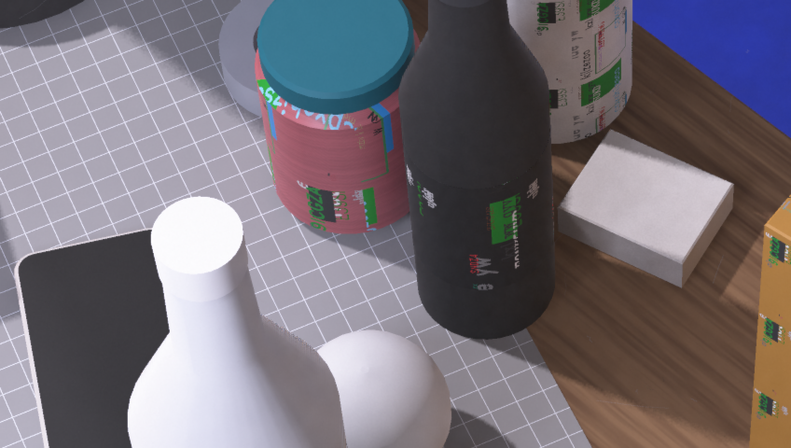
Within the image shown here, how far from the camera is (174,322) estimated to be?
3.404 ft

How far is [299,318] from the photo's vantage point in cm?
134.6

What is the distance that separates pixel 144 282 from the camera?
1352 mm

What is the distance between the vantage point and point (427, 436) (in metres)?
1.26

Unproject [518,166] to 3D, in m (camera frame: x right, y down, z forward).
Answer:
(0.049, -0.023, 1.235)

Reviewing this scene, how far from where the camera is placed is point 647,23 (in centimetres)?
250.1

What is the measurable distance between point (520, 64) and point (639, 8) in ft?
4.31

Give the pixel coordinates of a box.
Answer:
(645,207)

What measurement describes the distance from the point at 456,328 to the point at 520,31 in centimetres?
13.0

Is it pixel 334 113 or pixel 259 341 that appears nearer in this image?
pixel 259 341

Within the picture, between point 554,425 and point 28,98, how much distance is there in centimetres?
29.5

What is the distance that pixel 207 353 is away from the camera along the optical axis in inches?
41.08

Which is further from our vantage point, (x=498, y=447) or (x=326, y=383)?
(x=498, y=447)

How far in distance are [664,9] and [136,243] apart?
1205mm

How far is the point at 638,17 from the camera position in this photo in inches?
98.65

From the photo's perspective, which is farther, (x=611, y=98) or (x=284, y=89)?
(x=611, y=98)

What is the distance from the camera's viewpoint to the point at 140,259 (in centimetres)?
135.8

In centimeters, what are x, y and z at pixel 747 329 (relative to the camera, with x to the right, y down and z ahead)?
(15.0, 4.5, 133.1)
